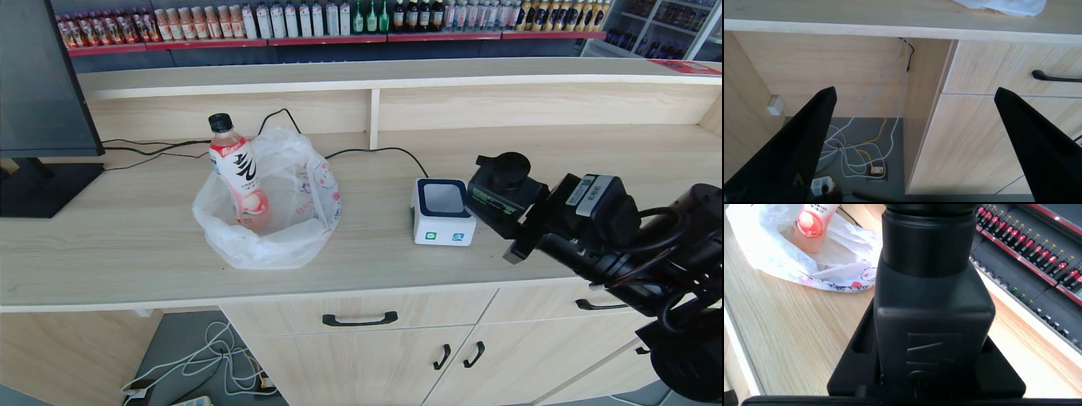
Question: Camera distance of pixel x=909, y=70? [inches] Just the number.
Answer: 38.4

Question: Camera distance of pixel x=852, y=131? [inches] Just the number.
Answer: 49.2

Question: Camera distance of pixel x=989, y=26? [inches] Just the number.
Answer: 12.3

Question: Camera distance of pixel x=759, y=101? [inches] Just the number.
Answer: 39.6

